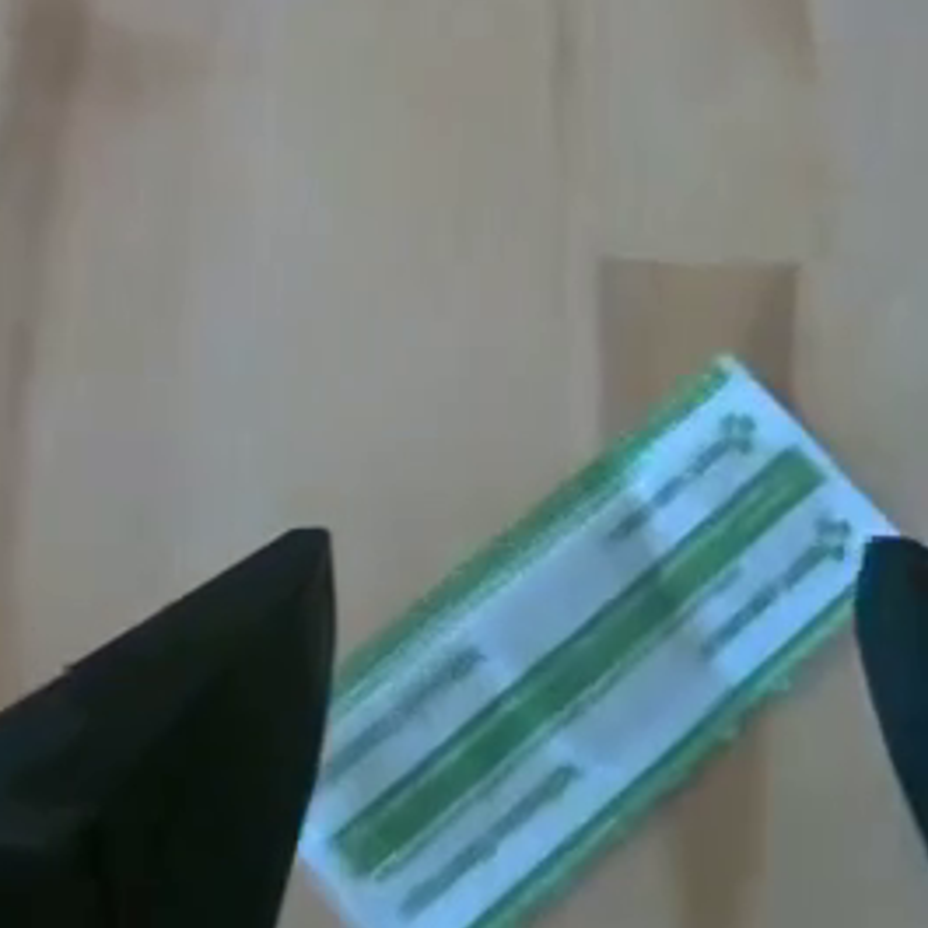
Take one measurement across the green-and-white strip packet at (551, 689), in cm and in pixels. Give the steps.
Physical size ~ 9.1 cm
Edge pixels: (336, 910), (804, 431)
Size in pixels = sqrt((804 - 336)**2 + (910 - 431)**2) = 670 px
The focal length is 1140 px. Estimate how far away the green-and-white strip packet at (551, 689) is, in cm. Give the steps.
Depth = focal length * physical size / size in pixels = 1140 * 9.1 / 670 = 15.5 cm
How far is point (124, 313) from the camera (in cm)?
16.7
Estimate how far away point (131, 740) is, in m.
0.064
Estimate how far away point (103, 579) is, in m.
0.155
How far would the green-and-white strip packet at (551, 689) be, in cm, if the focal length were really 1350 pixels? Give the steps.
Depth = focal length * physical size / size in pixels = 1350 * 9.1 / 670 = 18.3 cm
